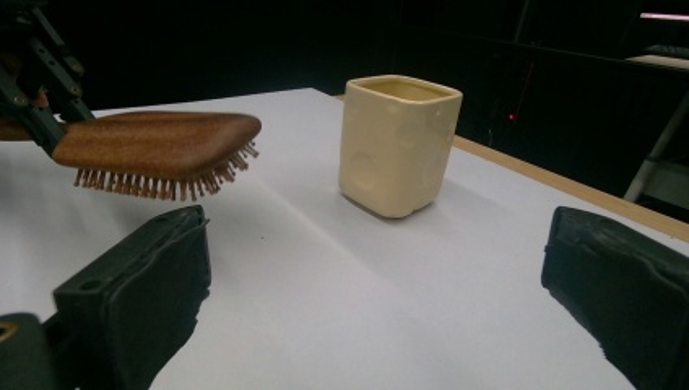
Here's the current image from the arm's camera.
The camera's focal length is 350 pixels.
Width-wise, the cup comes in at 0.096 metres.
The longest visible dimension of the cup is 0.135 metres.
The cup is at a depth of 0.265 metres.
